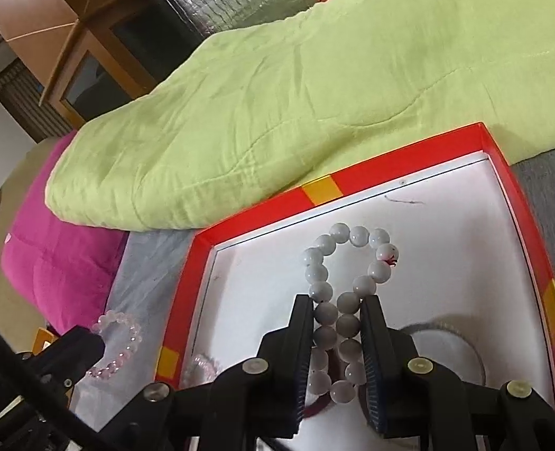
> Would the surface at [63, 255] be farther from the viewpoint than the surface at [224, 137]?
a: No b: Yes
b
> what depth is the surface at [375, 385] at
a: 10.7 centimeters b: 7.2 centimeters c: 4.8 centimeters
b
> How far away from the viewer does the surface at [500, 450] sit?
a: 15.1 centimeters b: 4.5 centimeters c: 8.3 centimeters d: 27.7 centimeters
b
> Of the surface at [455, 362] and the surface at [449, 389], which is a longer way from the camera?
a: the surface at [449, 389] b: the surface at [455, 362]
b
